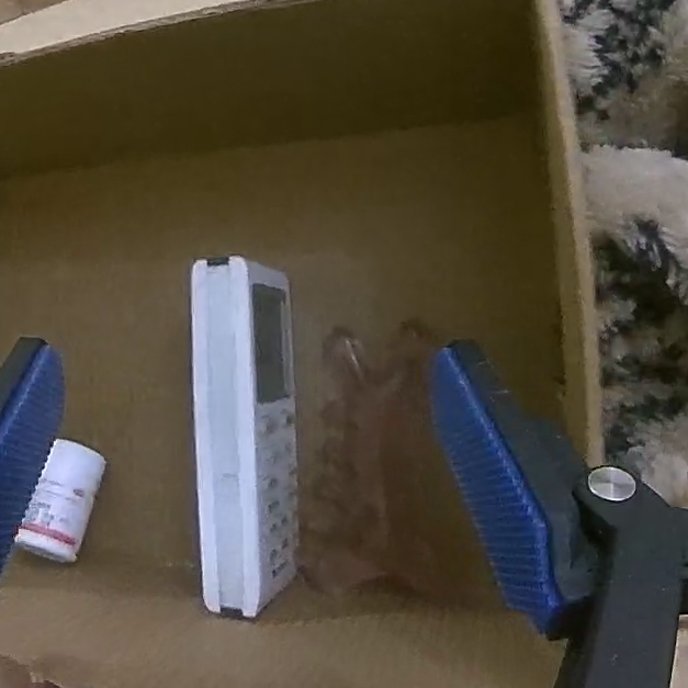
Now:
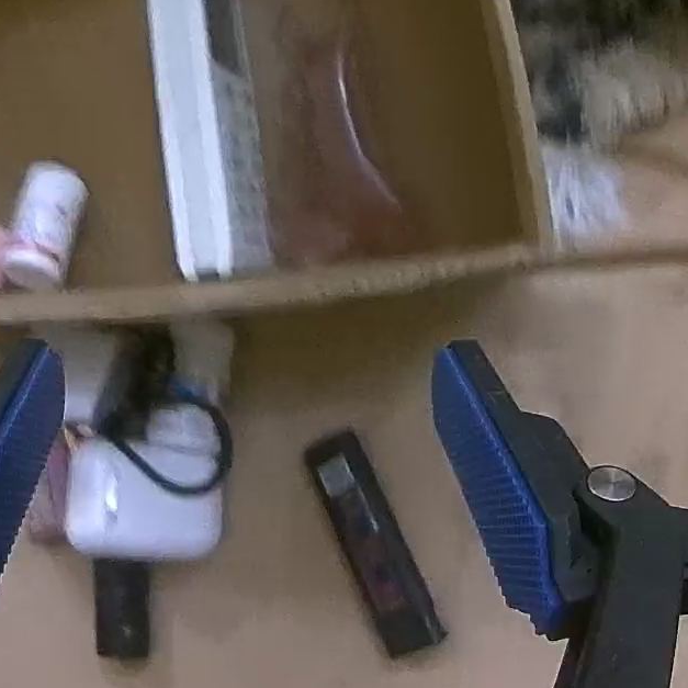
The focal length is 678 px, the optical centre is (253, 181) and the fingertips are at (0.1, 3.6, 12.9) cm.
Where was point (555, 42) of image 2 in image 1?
[623, 401]
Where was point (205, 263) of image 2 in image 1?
[231, 606]
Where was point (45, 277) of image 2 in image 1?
[57, 557]
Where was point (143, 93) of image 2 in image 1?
[177, 383]
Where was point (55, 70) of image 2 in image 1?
[84, 324]
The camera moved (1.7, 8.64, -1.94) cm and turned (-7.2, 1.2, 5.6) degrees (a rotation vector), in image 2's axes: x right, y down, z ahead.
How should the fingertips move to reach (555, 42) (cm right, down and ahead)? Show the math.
In image 1: (623, 401)
Lens distortion: too large to triangulate
Depth ≈ 22.4 cm
Right of the camera ≈ 10.9 cm
Down from the camera ≈ -5.0 cm
Offset = (right, down, depth) − fingertips = (10.9, -5.0, 22.4) − (0.1, 3.6, 12.9) = (10.8, -8.6, 9.5) cm
If I closed now, would that point be between the fingertips? no
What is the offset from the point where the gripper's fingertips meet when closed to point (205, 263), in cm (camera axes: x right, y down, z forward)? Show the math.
In image 1: (231, 606)
Lens distortion: too large to triangulate
Depth ≈ 22.6 cm
Right of the camera = (x − centre x) × depth / focal length = (205 − 253) × 22.6 / 678 = -1.6 cm
Down from the camera = (y − centre y) × depth / focal length = (263 − 181) × 22.6 / 678 = 2.7 cm
Offset = (right, down, depth) − fingertips = (-1.6, 2.7, 22.6) − (0.1, 3.6, 12.9) = (-1.7, -0.9, 9.7) cm
If I closed now, would that point be between the fingertips? no
